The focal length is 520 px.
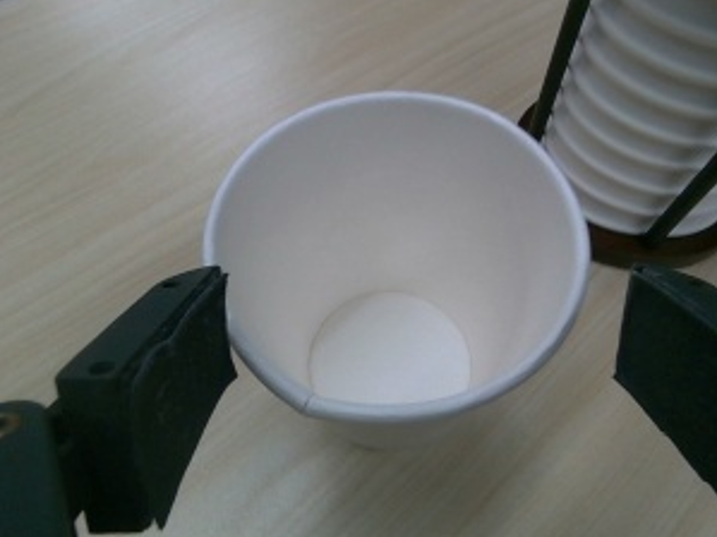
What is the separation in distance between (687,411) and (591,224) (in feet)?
0.49

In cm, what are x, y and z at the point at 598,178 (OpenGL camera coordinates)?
(9.4, 3.5, -19.9)

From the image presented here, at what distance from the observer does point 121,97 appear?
282mm

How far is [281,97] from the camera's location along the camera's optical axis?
280 millimetres

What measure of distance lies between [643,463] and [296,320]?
0.13m

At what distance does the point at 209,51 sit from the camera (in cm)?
30.2

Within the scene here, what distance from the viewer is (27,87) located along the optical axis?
0.29 metres

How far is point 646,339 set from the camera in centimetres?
8.7

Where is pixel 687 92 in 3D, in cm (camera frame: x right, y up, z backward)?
(10.1, 5.4, -15.4)

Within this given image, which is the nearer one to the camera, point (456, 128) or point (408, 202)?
point (456, 128)

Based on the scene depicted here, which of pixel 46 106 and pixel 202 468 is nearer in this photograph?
pixel 202 468

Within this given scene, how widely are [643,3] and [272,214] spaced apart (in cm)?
12.3

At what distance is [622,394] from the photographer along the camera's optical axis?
0.19 metres

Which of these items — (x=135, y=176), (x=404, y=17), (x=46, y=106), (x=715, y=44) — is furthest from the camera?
(x=404, y=17)

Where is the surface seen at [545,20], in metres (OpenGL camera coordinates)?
(0.114, 0.152, -0.310)

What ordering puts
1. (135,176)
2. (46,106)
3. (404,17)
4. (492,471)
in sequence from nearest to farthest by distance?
(492,471)
(135,176)
(46,106)
(404,17)

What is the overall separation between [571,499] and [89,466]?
0.515 feet

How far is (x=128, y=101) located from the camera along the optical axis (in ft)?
0.92

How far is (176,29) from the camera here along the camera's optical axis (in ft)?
1.03

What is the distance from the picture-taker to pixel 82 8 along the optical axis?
32.9cm

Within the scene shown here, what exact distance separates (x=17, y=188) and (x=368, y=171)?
0.623 feet

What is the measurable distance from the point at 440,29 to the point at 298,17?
0.288ft

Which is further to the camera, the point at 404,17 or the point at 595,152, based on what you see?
the point at 404,17
